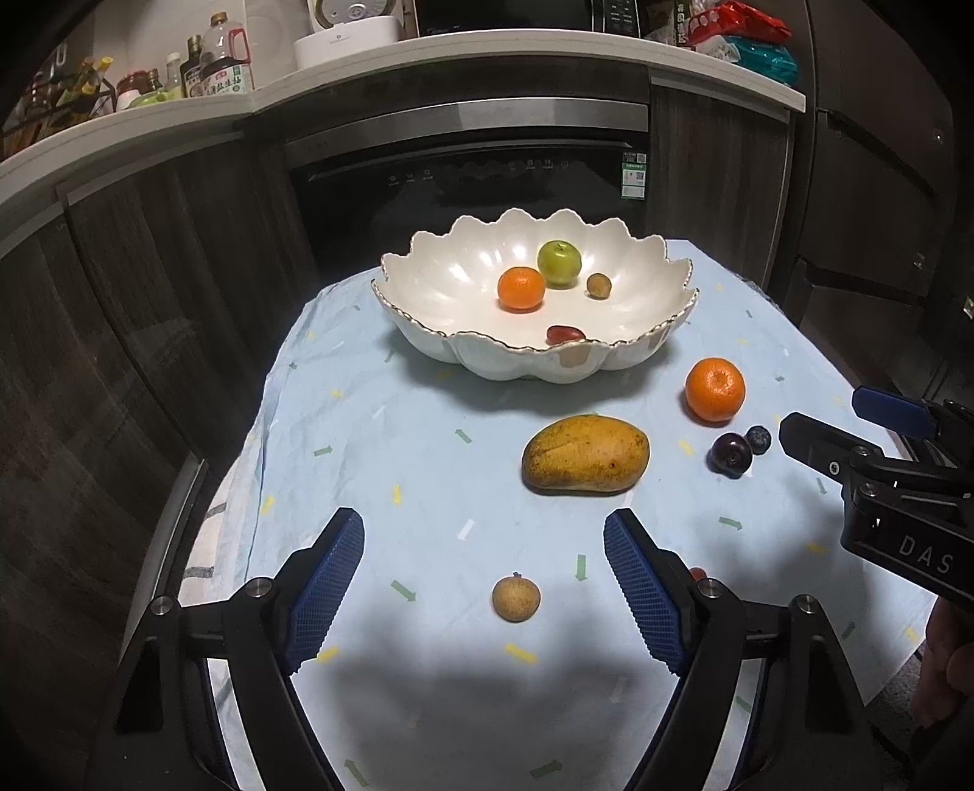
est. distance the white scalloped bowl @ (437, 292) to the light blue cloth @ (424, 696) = 34.3 cm
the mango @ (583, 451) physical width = 4.4 cm
